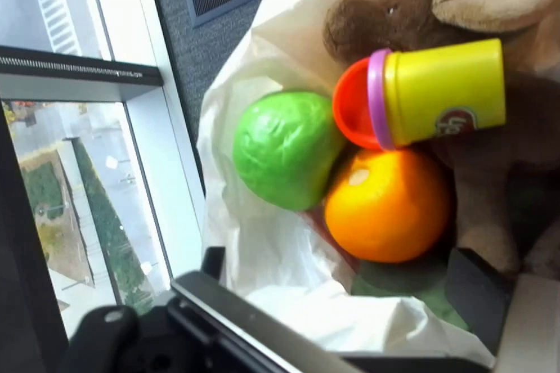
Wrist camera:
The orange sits 23.4 cm from the camera.
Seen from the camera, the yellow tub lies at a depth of 18.7 cm.
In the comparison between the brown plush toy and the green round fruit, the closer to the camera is the brown plush toy.
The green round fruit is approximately 6.9 cm in width.
